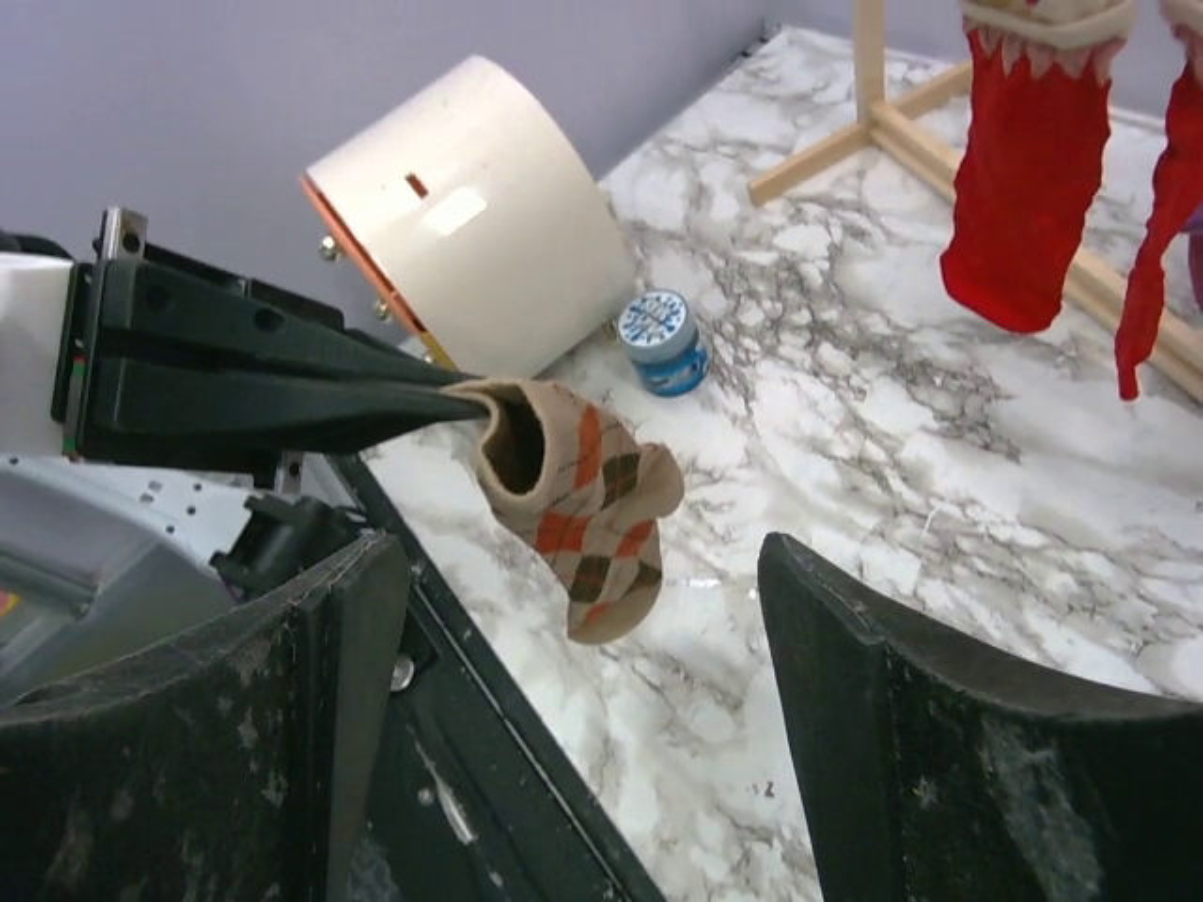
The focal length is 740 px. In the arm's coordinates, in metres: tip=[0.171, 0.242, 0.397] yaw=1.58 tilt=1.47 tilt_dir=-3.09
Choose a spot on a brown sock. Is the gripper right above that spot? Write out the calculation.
Brown sock: pixel (570, 483)
Going straight down, the gripper lands at: (803, 817)
Gap right in the picture ≈ -0.037 m
Gap up in the picture ≈ 0.072 m
Picture right, in the arm's axes = (cos(yaw), sin(yaw)) = (cos(1.58), sin(1.58)) = (-0.009, 1.000)
Picture up, in the arm's axes = (-sin(yaw), cos(yaw)) = (-1.000, -0.009)
Move = gap right × picture right + gap up × picture up = -0.037 × (-0.009, 1.000) + 0.072 × (-1.000, -0.009) = (-0.072, -0.038) m
Target = tip + move = (0.171, 0.242) + (-0.072, -0.038) = (0.099, 0.204) m
Distance to move = √((-0.072)² + (-0.038)²) = 0.081 m
Lined up (within 0.02 m)? 0.081 ≥ 0.02, so no
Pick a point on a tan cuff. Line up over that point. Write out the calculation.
Tan cuff: pixel (1046, 32)
Going straight down, the gripper lands at: (803, 817)
Gap right in the picture ≈ 0.167 m
Gap up in the picture ≈ 0.234 m
Picture right, in the arm's axes = (cos(yaw), sin(yaw)) = (cos(1.58), sin(1.58)) = (-0.009, 1.000)
Picture up, in the arm's axes = (-sin(yaw), cos(yaw)) = (-1.000, -0.009)
Move = gap right × picture right + gap up × picture up = 0.167 × (-0.009, 1.000) + 0.234 × (-1.000, -0.009) = (-0.236, 0.165) m
Target = tip + move = (0.171, 0.242) + (-0.236, 0.165) = (-0.065, 0.407) m
Distance to move = √((-0.236)² + 0.165²) = 0.288 m
Lined up already (within 0.02 m)? 0.288 ≥ 0.02, so no
